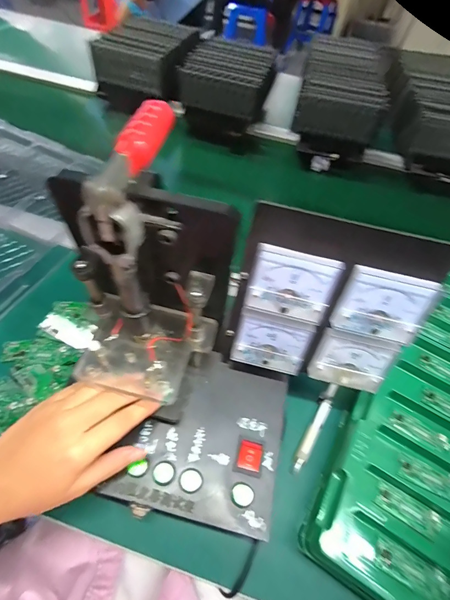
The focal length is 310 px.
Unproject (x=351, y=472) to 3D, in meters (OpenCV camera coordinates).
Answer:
(0.117, 0.159, 0.285)

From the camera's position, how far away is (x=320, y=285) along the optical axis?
0.246 metres

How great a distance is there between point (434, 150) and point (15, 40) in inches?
50.53

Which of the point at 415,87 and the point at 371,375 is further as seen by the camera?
the point at 415,87

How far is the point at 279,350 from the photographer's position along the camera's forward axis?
0.965ft

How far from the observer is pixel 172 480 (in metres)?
0.265

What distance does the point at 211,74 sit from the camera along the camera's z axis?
1.989 ft

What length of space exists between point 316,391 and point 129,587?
0.337 m

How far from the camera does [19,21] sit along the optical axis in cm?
96.2

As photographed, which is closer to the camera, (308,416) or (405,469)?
(405,469)

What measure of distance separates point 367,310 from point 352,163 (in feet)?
1.664

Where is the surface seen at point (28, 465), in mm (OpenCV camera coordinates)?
(-140, 119, 221)

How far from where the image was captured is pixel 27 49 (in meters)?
1.039

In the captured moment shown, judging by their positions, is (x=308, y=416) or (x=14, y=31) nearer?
(x=308, y=416)

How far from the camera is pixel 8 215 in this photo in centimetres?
47.8

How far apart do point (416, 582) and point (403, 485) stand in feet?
0.227

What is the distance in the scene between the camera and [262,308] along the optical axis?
0.863ft

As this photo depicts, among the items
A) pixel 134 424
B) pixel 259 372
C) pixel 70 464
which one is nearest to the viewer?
pixel 70 464

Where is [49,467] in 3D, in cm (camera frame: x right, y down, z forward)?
(-12.5, 11.9, 22.0)

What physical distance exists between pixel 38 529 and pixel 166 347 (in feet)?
1.233

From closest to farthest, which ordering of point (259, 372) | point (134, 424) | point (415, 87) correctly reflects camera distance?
point (134, 424) < point (259, 372) < point (415, 87)

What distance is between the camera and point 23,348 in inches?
14.36

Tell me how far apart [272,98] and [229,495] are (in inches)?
36.73
